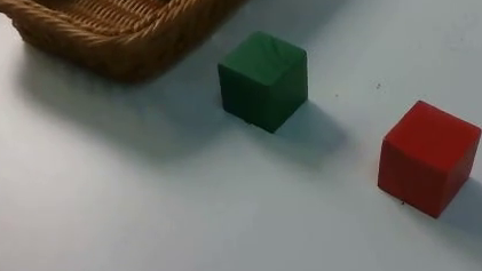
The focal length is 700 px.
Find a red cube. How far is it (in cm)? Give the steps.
Location: (429, 149)
Endpoints: (404, 202), (448, 114)
Span in the image = sqrt((448 - 404)^2 + (202 - 114)^2) = 98 px
True span ≈ 6.9 cm
Distance from the camera = focal length * true span / span in the image = 700 * 6.9 / 98 = 49.3 cm
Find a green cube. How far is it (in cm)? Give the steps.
Location: (265, 89)
Endpoints: (245, 121), (281, 40)
Span in the image = sqrt((281 - 245)^2 + (121 - 40)^2) = 89 px
True span ≈ 6.9 cm
Distance from the camera = focal length * true span / span in the image = 700 * 6.9 / 89 = 54.3 cm
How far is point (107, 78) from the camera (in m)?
0.597
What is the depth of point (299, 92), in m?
0.554
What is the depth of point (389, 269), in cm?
46.3
